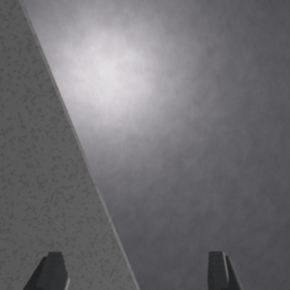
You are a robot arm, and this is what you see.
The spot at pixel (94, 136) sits 111.5cm from the camera.
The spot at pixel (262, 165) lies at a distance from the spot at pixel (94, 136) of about 75.2cm.
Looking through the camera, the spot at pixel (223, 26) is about 123.9cm away.
